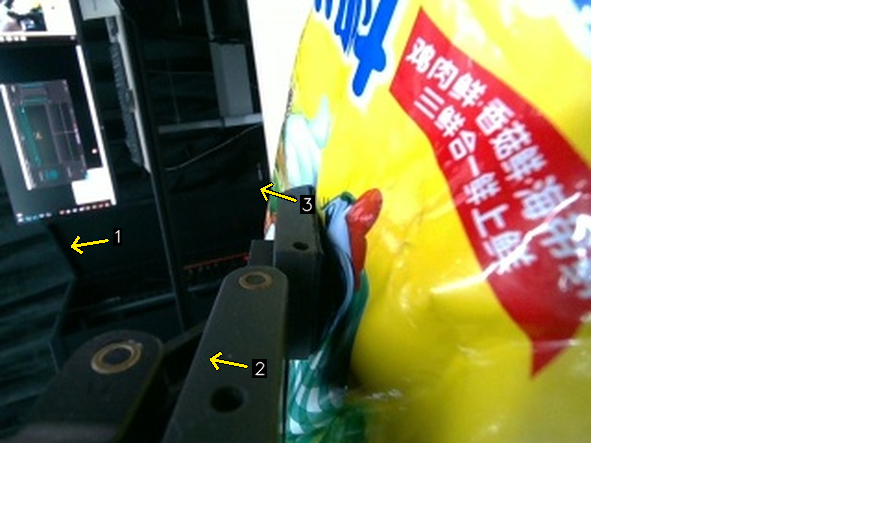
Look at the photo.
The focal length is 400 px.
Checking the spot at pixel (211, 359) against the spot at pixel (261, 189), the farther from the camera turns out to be the spot at pixel (261, 189).
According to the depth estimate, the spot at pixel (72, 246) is one hundred seventy-eight centimetres from the camera.
